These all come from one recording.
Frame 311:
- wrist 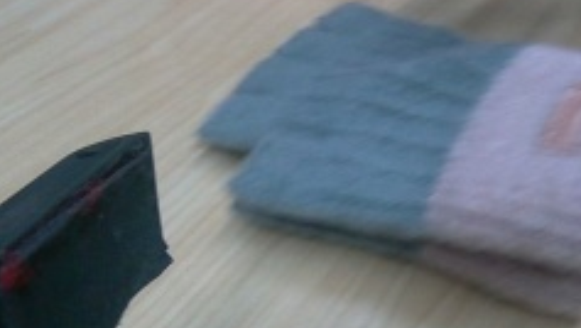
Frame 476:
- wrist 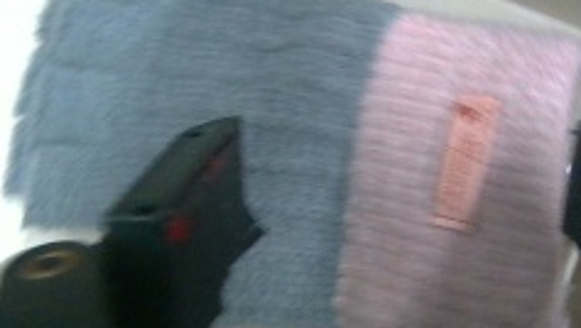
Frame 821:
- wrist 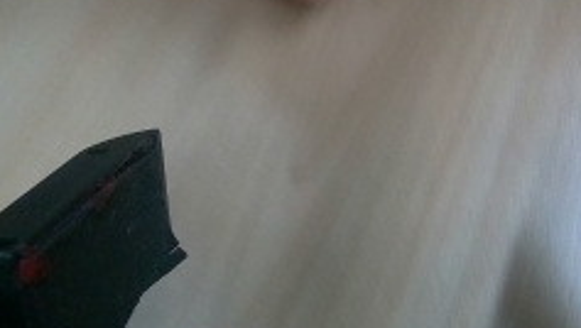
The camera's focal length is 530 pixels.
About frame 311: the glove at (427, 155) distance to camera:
151 mm
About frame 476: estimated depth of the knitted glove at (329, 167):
141 mm
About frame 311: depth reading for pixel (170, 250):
186 mm
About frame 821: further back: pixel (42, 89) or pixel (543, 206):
pixel (42, 89)
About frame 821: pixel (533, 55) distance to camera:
145 mm
